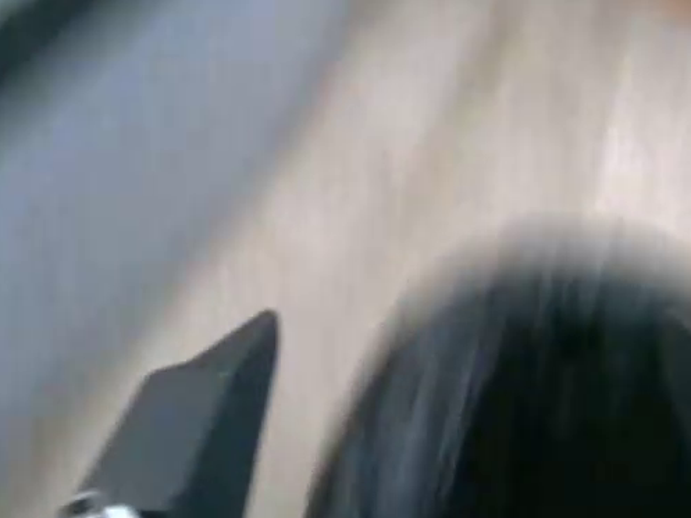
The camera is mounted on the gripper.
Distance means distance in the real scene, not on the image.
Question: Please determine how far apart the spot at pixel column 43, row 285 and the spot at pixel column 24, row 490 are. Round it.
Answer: Roughly 4 in

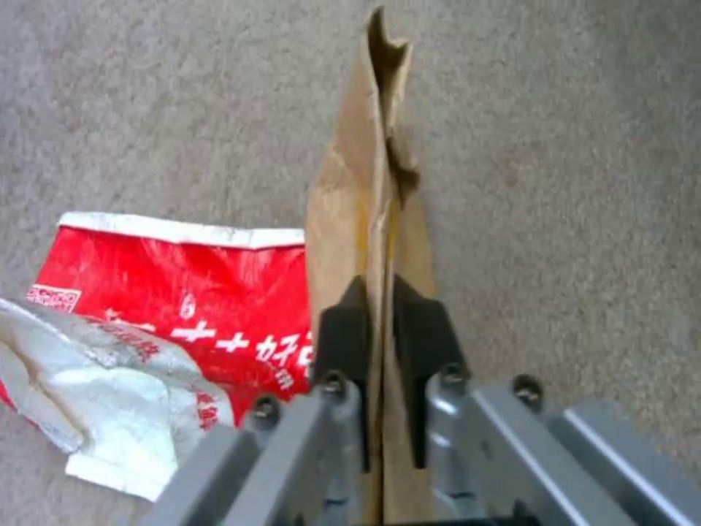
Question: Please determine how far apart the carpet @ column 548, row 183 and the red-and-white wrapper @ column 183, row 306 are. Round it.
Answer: Roughly 7 in

